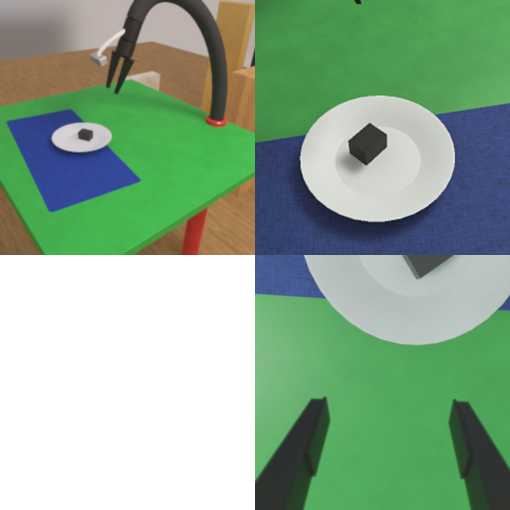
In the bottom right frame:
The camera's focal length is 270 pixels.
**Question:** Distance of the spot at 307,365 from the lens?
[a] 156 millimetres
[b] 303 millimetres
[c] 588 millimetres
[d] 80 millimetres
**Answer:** [b]

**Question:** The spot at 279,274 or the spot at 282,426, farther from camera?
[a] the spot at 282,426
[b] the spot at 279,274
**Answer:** [a]

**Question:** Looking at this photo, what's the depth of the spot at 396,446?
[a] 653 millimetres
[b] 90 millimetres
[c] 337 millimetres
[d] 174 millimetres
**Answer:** [c]

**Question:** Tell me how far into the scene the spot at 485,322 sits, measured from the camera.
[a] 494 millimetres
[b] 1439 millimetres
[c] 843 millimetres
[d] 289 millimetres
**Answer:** [d]

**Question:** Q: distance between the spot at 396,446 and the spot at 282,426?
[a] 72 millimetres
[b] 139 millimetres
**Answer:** [b]

